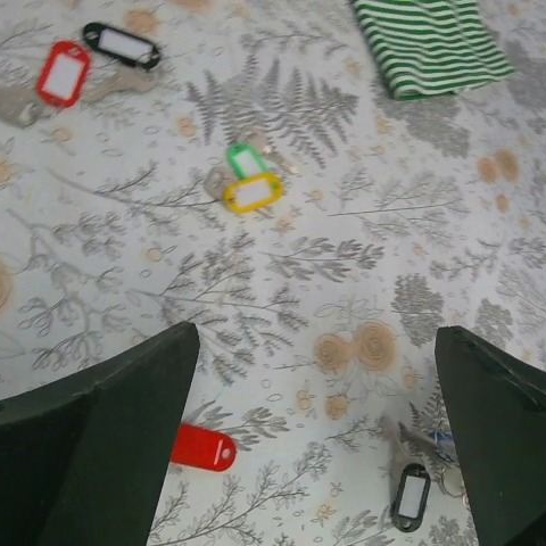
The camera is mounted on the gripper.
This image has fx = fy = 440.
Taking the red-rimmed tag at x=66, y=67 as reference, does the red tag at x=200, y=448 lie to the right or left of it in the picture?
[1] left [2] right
2
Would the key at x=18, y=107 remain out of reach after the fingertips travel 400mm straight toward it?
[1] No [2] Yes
1
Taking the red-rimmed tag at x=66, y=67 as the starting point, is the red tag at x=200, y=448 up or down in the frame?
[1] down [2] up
1
